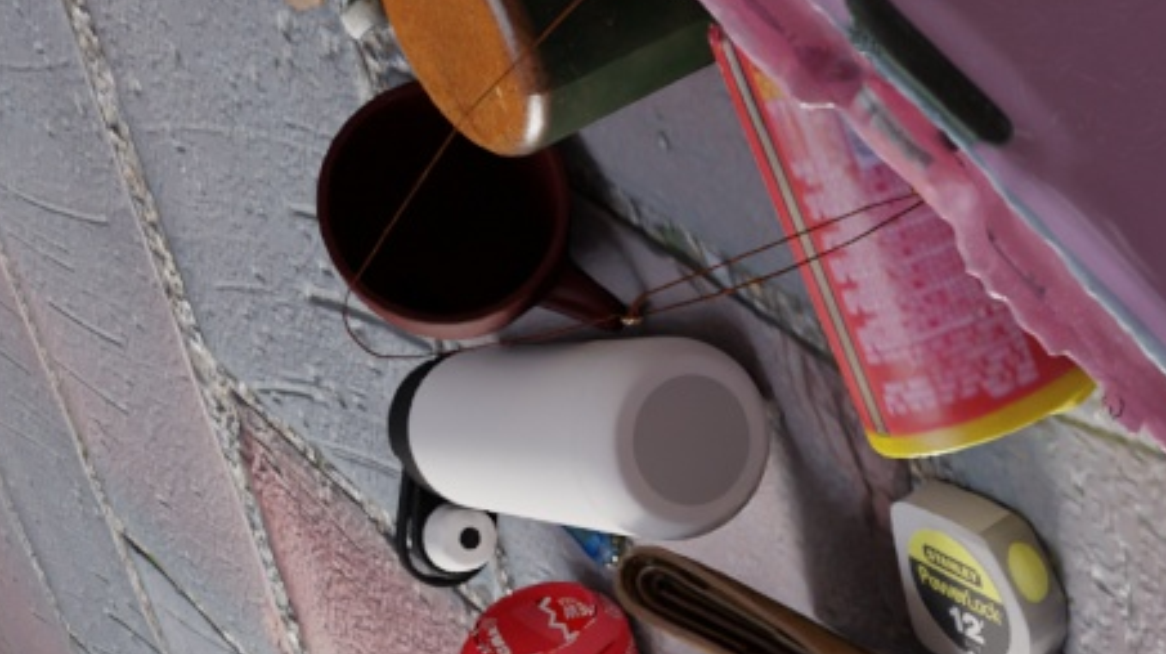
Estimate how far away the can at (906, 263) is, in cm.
60.1
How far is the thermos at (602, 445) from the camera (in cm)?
88.3
